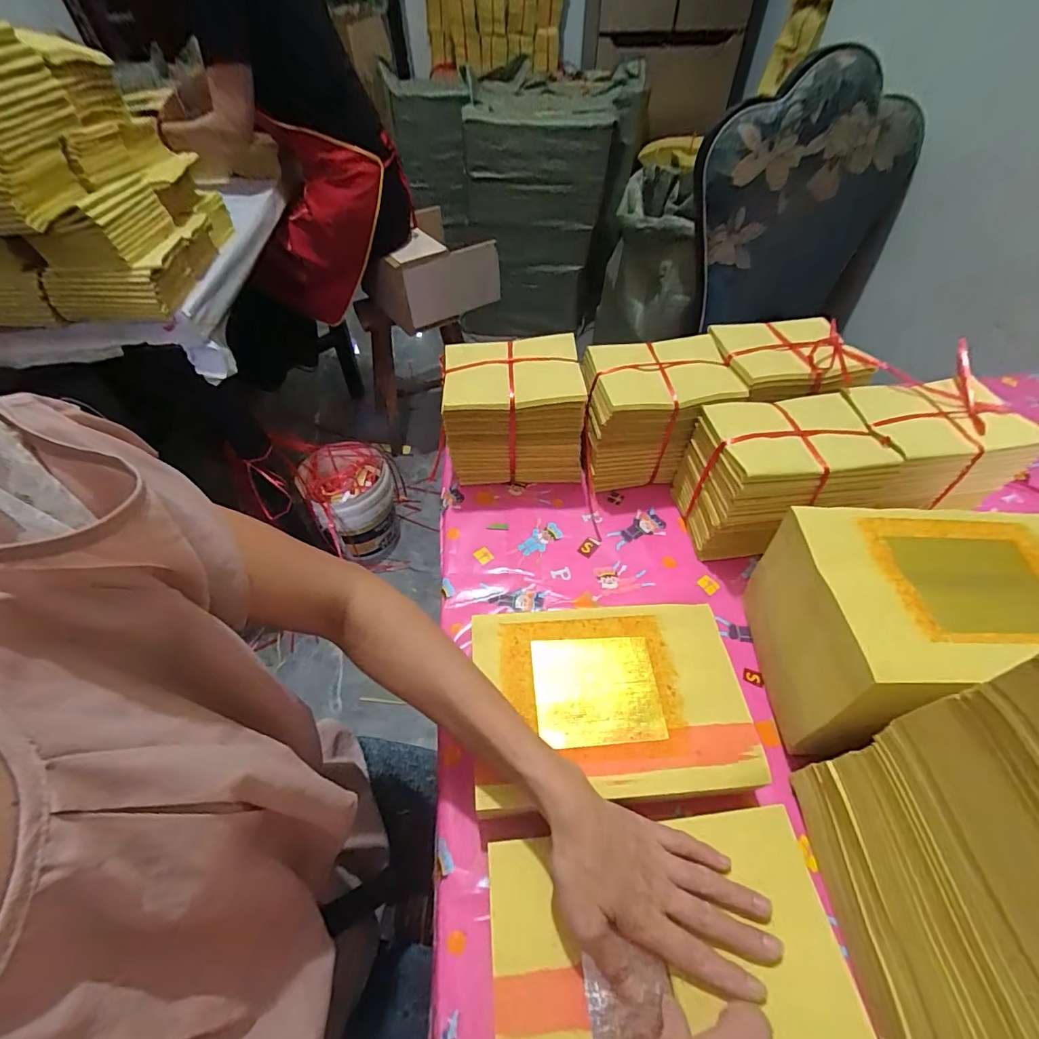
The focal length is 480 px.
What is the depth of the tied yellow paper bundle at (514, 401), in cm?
60.5
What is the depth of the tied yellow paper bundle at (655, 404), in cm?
60.5
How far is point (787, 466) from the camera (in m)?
0.479
